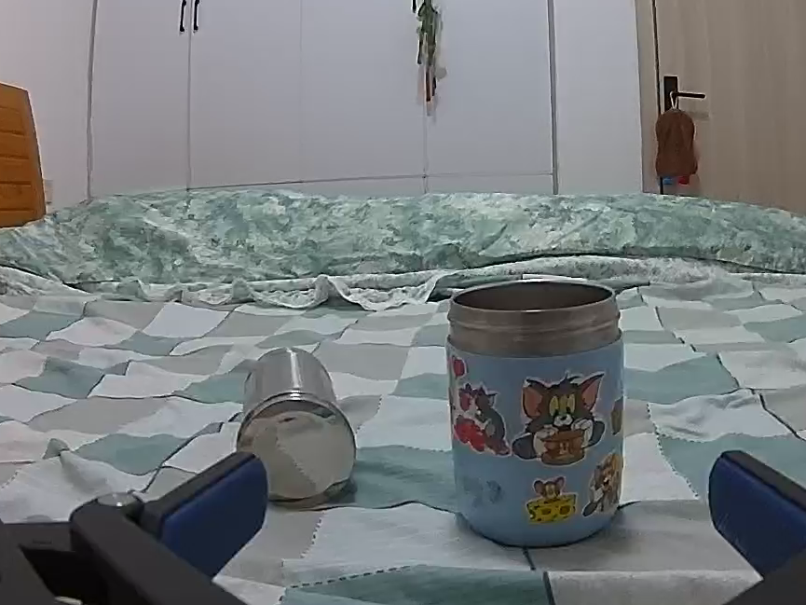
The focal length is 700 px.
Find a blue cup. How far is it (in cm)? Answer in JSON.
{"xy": [536, 415], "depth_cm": 28.8}
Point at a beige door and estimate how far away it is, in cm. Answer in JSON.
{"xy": [750, 9], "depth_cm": 228.4}
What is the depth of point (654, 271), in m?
1.096
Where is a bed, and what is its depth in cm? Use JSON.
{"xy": [28, 410], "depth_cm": 49.5}
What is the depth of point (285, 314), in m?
0.964
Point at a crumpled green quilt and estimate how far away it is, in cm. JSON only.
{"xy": [401, 233], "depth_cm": 120.2}
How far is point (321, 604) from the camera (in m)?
0.225
